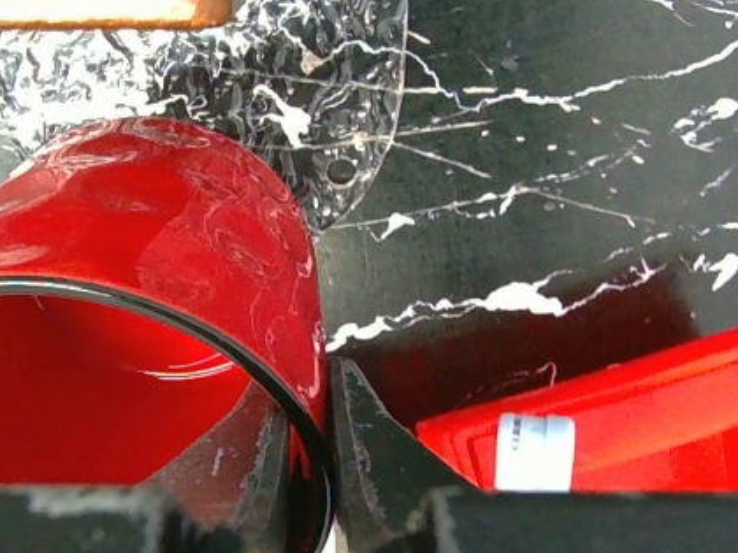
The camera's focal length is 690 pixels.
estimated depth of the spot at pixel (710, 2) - 0.202 m
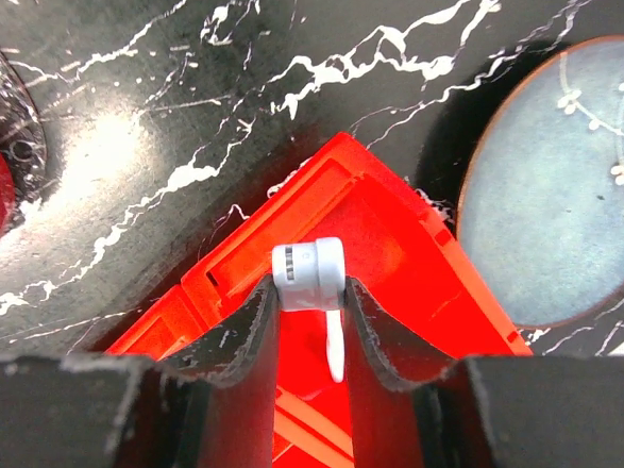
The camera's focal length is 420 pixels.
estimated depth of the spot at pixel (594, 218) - 0.326 m
